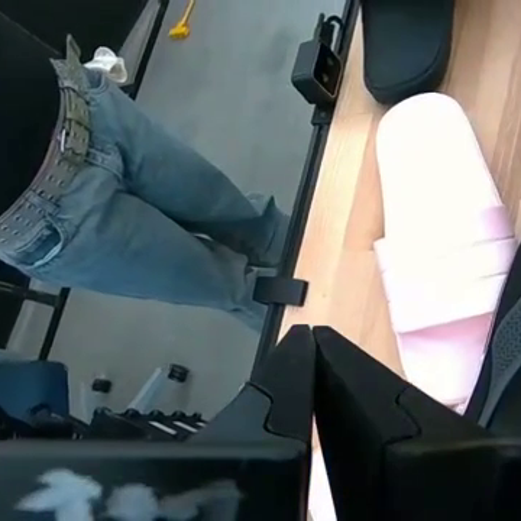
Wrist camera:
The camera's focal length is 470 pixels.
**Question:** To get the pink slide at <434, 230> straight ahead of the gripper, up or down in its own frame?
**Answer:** It's down in the gripper's frame.

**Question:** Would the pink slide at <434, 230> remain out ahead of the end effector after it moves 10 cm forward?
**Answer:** Yep.

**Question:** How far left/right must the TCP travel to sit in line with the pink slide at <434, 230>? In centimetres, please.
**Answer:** 11.2 cm to the right or so.

